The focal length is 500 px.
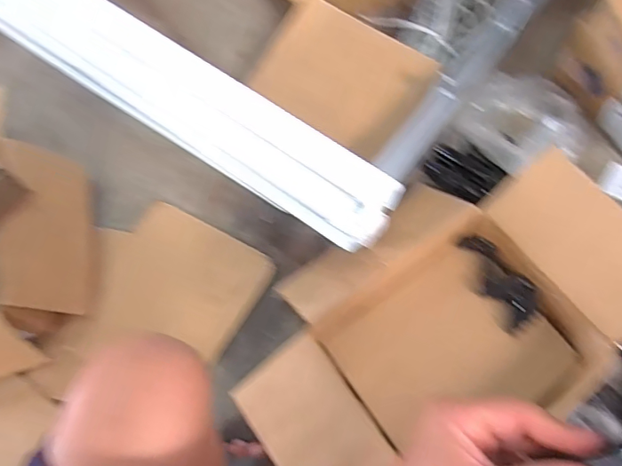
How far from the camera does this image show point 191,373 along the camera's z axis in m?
0.391

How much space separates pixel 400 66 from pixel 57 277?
26.98 inches

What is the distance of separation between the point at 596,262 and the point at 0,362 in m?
0.885

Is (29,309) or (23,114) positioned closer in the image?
(29,309)

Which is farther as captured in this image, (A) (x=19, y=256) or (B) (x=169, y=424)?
(A) (x=19, y=256)

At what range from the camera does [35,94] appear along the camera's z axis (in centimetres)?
108.1

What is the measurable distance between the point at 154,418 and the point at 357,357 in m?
0.451

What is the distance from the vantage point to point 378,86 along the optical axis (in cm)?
90.5

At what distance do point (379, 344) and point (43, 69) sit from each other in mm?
877

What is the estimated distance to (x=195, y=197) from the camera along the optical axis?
98.1 cm

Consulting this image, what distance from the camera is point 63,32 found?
0.994 m

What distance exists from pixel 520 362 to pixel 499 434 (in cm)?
48.9

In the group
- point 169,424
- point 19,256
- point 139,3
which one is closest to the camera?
point 169,424

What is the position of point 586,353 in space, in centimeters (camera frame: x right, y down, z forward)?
(38.4, 16.8, 67.0)

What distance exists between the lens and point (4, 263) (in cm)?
81.9

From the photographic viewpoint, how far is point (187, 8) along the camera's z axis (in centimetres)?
114.0

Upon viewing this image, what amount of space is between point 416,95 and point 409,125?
3.67 inches

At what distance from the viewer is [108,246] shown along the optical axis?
0.911 m

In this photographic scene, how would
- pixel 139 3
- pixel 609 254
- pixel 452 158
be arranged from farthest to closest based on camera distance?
pixel 139 3 → pixel 452 158 → pixel 609 254

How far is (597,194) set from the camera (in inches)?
27.27

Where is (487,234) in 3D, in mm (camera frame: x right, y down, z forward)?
(271, 3, 757)

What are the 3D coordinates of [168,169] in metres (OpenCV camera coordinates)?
(-0.276, -0.124, 1.009)

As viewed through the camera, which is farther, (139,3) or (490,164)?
(139,3)
